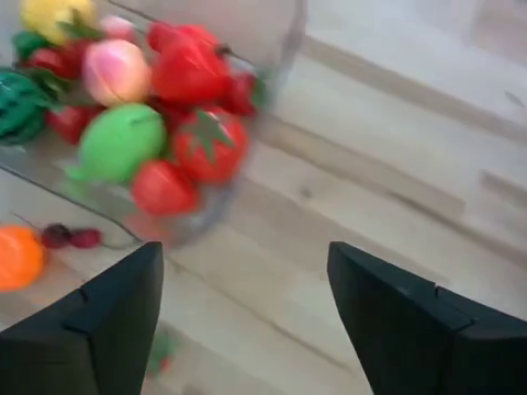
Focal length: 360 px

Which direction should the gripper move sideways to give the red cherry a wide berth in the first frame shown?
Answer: right
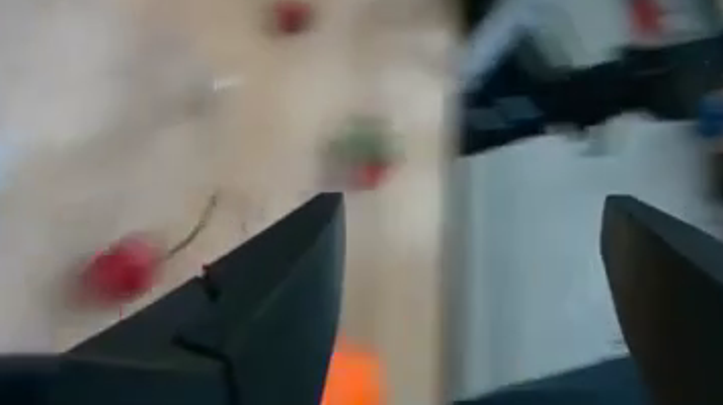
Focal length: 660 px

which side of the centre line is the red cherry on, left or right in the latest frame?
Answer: left
